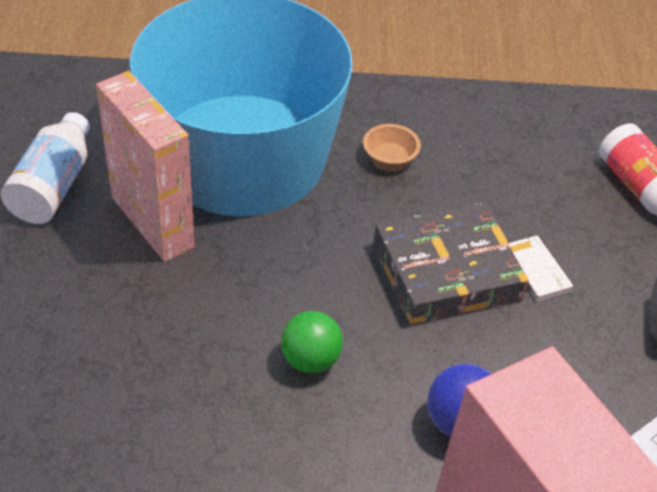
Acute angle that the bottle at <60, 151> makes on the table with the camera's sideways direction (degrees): 75
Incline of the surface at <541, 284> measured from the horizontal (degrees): 1
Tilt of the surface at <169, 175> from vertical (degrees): 0
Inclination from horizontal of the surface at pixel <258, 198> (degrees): 81
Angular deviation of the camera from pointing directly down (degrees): 42
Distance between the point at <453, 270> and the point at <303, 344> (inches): 7
